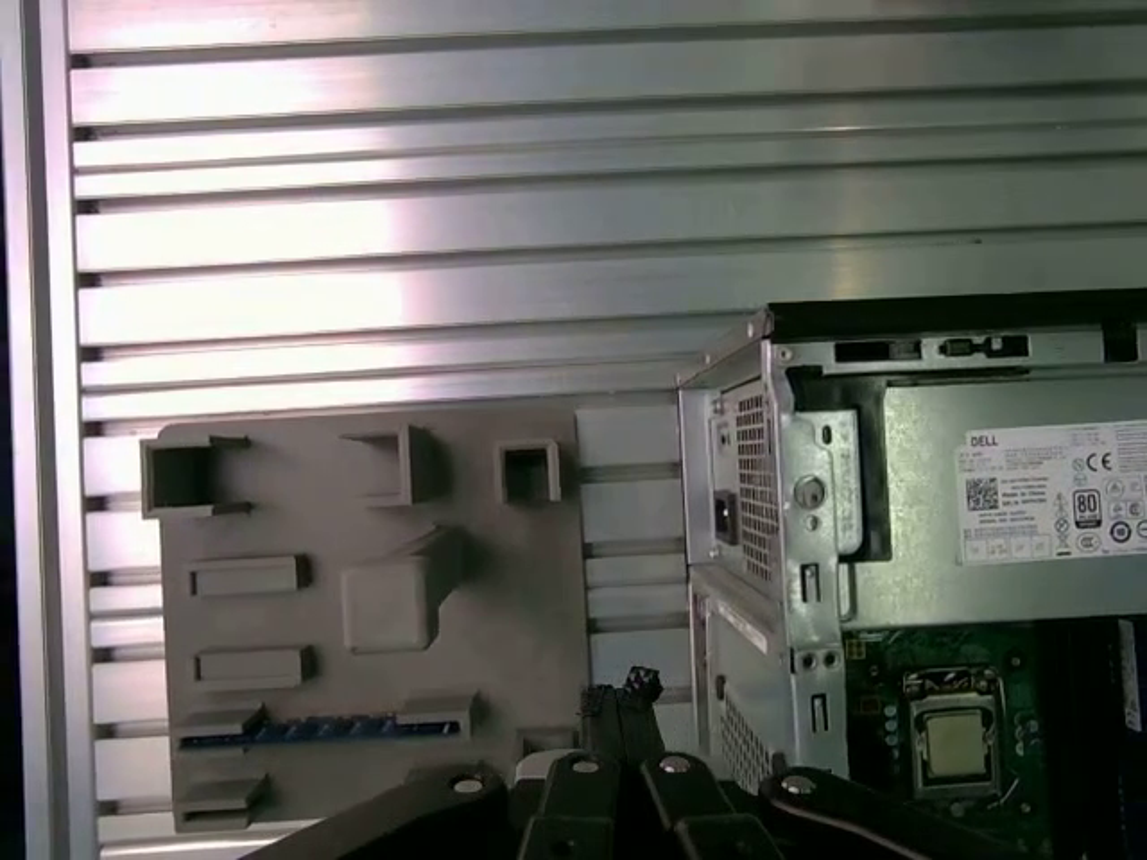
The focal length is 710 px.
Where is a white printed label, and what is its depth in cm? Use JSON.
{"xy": [1058, 493], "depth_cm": 22.3}
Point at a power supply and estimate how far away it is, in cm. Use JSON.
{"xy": [923, 547], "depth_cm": 22.2}
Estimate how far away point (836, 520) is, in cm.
20.9
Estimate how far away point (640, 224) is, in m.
0.379
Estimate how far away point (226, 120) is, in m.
0.378
